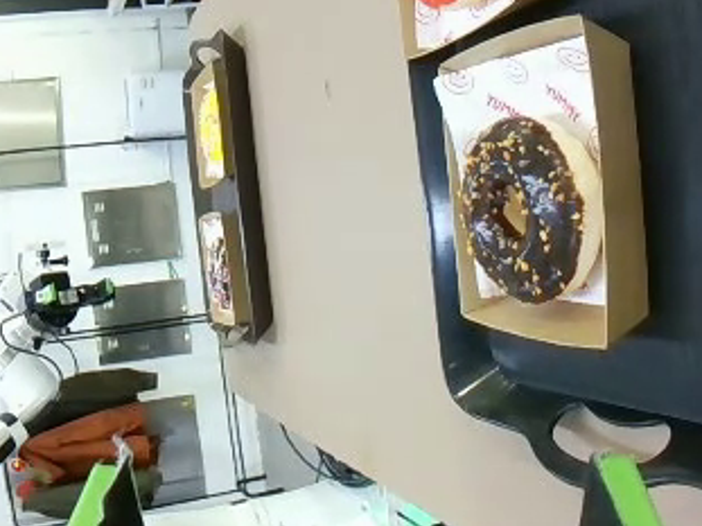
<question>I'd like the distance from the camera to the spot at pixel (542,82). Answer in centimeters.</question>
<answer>37</answer>
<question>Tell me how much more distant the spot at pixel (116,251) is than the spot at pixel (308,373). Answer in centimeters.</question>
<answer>339</answer>
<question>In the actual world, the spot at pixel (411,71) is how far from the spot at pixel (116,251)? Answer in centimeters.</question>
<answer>397</answer>
